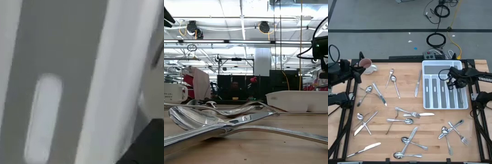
Pixel 72,161 is at a depth of 13.2 cm.
The distance between the lens and pixel 84,119 is 12.9 cm.
The camera is separated from pixel 72,117 by 13.0 cm.
From the camera's viewpoint, the closer of pixel 111,137 and pixel 149,155 is pixel 149,155.
Pixel 145,101 sits 11.5 cm from the camera.
The range from the camera to pixel 44,85 is 12.9 cm.
Measured in 3D, the distance from pixel 111,137 to pixel 145,101 is 2.1 cm.
Straight-line distance, pixel 44,85 to pixel 72,161: 3.6 cm.
